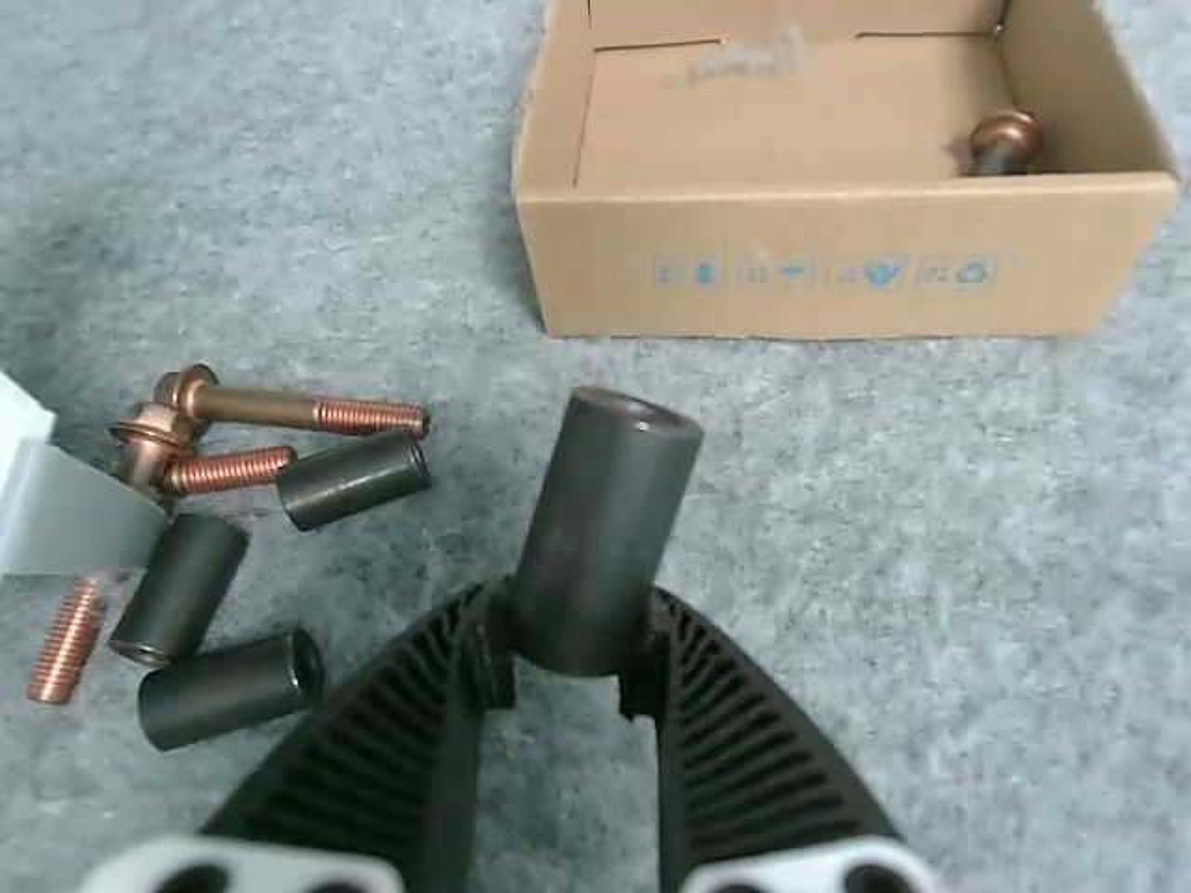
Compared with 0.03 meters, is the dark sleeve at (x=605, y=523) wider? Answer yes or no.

No

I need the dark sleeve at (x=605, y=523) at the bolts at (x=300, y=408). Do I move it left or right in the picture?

left

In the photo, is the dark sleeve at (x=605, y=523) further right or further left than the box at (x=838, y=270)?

left

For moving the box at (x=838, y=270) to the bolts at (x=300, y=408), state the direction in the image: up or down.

down

